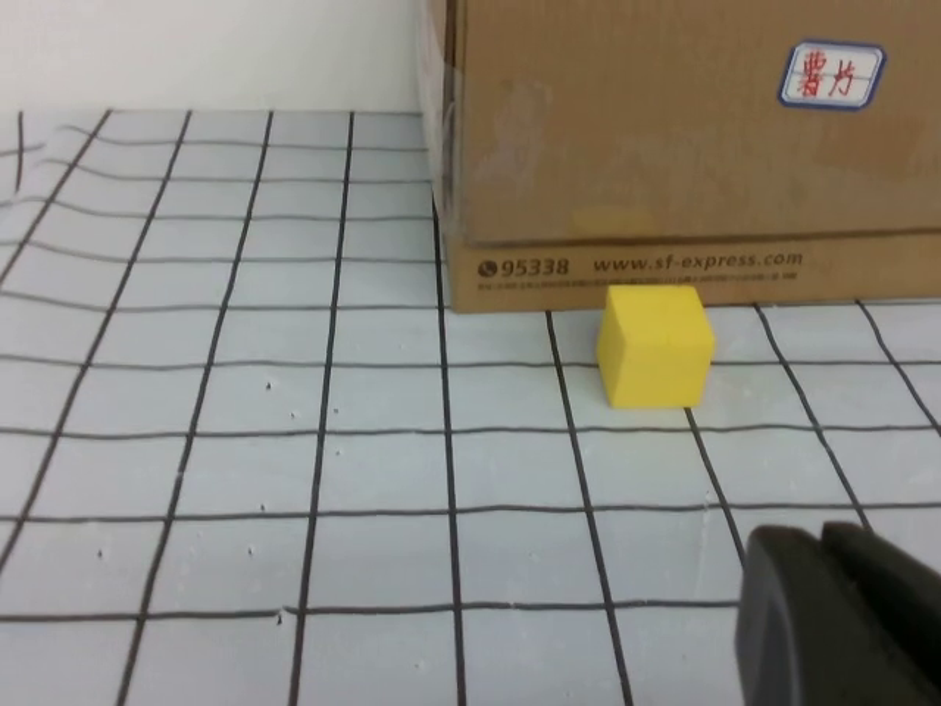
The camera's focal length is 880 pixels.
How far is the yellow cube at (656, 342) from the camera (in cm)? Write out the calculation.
Actual size ≈ 5.1 cm
Endpoints: (656, 286), (656, 408)
Size in pixels = 408 - 286 = 122 px
Distance = focal length · actual size / size in pixels = 880 · 5.1 / 122 = 36.8 cm
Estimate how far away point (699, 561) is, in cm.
31.3
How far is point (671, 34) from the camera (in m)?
0.328
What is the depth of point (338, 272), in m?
0.446
